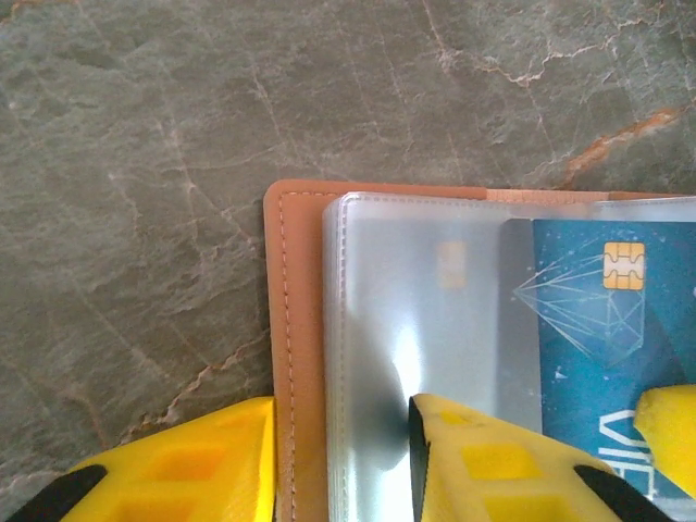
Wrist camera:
Hooking the blue credit card at (609,326) and towing it leftward across the picture would take it which way, away from the centre or toward the centre?
Answer:
toward the centre
If you covered the half of the photo that does show the blue credit card at (609,326), which half would stay visible, left or right?
Answer:
left
